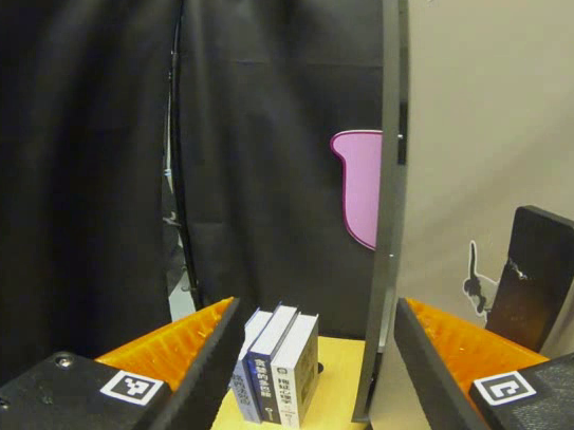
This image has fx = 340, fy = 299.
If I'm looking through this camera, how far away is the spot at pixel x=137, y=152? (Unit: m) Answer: 0.601 m
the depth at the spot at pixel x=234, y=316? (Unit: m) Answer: 0.142 m
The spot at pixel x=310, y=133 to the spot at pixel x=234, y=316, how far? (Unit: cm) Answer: 54.6 cm
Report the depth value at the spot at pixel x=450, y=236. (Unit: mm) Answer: 220 mm
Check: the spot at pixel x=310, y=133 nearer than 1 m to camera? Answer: yes
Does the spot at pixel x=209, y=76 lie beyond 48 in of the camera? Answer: no
